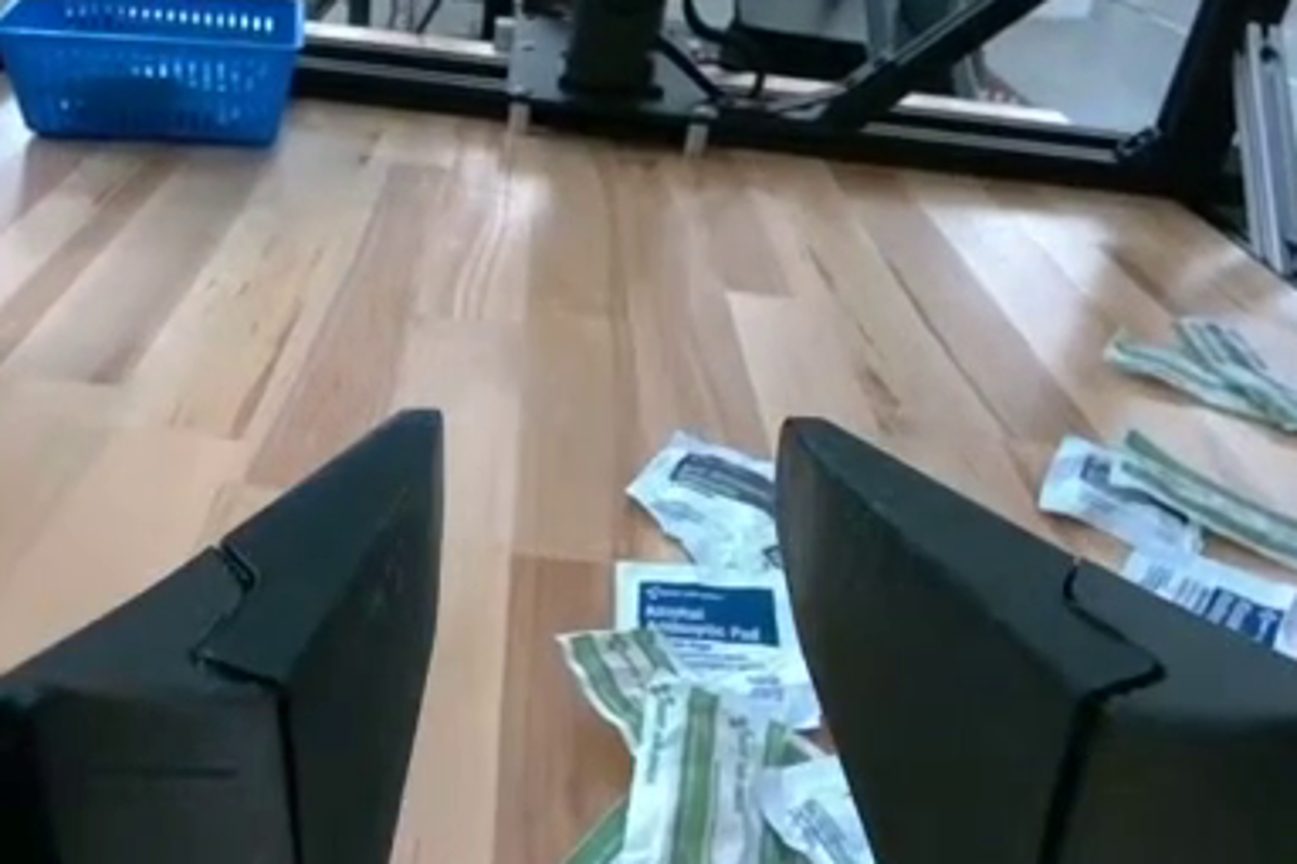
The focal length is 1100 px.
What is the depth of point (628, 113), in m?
0.659
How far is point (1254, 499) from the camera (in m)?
0.387
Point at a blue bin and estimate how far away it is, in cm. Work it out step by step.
Pixel: (140, 62)
Edges: (0, 56), (294, 72)
Apparent size = sqrt((294 - 0)**2 + (72 - 56)**2) = 294 px
Real size ~ 14.4 cm
Depth = focal length * real size / apparent size = 1100 * 14.4 / 294 = 53.9 cm
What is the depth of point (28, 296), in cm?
42.7
